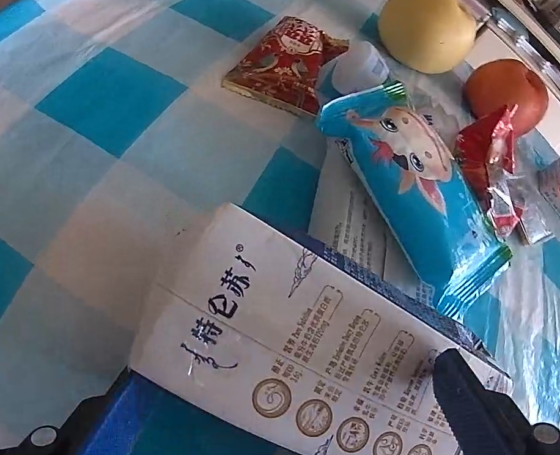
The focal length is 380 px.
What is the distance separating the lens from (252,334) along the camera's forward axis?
94 mm

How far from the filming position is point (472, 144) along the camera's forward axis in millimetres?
222

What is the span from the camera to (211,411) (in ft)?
0.289

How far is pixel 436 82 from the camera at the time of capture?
298 mm

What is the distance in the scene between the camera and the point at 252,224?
100 mm

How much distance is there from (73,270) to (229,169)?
0.082 m

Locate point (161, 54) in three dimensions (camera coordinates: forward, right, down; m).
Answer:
(0.187, -0.067, -0.097)

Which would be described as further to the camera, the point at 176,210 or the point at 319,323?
the point at 176,210

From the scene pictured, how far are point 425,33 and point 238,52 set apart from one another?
0.145 m

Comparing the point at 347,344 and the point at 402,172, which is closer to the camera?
the point at 347,344

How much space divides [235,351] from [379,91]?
0.502 feet

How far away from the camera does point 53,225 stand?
0.419ft

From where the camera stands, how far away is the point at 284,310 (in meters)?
0.098

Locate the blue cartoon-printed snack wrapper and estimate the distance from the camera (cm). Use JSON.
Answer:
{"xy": [408, 186], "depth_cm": 14.9}

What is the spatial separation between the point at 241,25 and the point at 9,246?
0.193 meters

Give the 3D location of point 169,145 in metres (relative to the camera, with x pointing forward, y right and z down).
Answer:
(0.163, -0.050, -0.038)

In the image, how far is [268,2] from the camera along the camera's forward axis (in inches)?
9.91

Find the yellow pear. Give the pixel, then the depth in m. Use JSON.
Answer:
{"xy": [427, 27], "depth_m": 0.240}

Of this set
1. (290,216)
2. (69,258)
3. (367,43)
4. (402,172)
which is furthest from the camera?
(367,43)
